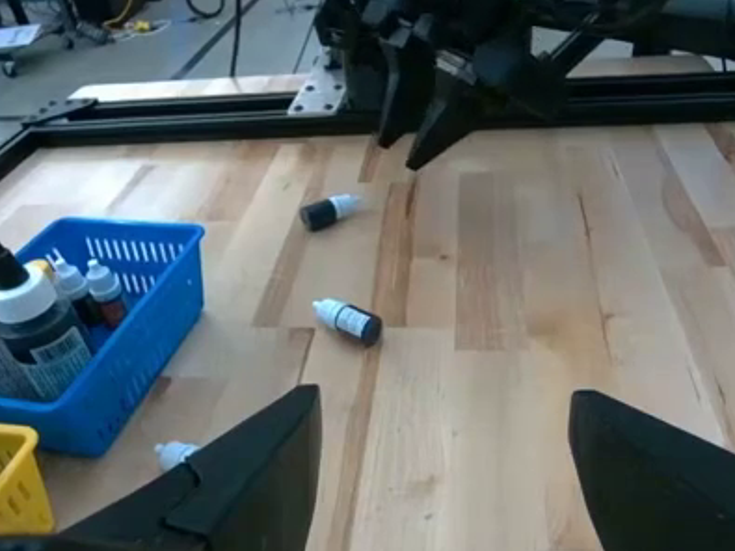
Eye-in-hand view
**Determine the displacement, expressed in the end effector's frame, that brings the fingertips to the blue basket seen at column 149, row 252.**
In the gripper's own frame, the offset from the fingertips to the blue basket seen at column 149, row 252 is 169 mm left, 44 mm down and 283 mm forward.

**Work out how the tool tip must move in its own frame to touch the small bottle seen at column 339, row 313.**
It's 43 mm left, 73 mm down and 245 mm forward.

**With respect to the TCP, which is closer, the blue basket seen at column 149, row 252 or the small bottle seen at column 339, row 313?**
The nearer one: the small bottle.

